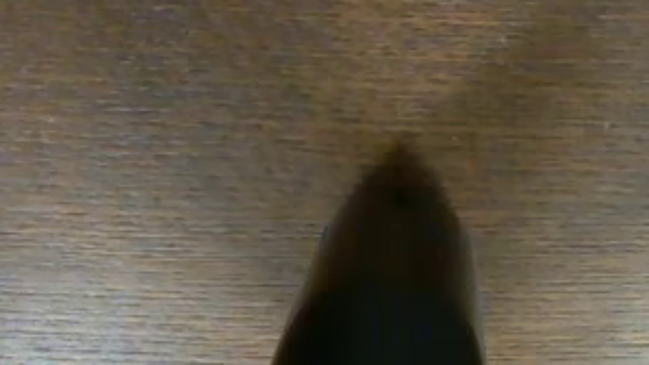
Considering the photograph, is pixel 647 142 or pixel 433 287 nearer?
pixel 433 287

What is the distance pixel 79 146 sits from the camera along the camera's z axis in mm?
162

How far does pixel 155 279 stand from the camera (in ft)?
0.554

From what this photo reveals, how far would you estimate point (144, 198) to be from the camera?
16.3 centimetres

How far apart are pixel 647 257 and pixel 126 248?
11.8cm

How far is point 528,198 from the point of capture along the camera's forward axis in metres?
0.148

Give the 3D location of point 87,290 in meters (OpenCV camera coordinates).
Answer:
(-0.056, 0.026, 0.173)

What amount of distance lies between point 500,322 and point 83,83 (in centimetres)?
10.5

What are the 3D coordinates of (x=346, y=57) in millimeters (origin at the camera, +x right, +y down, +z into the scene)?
(5, -25, 146)

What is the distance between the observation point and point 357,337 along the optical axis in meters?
0.096

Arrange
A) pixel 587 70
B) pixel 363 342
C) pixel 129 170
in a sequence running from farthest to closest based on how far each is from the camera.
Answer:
pixel 129 170 → pixel 587 70 → pixel 363 342

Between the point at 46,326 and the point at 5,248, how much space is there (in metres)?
0.021

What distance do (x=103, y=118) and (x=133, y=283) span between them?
3.9cm

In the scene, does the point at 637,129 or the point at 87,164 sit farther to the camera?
the point at 87,164

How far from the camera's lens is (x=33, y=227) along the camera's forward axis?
170 mm

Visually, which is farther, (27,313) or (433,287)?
(27,313)

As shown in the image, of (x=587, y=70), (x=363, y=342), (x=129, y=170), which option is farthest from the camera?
(x=129, y=170)

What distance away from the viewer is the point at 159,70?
0.504ft

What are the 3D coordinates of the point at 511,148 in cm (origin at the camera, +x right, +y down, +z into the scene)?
(3.9, -0.7, 14.6)

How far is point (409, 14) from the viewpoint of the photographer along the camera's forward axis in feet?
0.464

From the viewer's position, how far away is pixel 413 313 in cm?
10.2

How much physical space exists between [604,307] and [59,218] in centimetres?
12.6

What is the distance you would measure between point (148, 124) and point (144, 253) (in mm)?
30
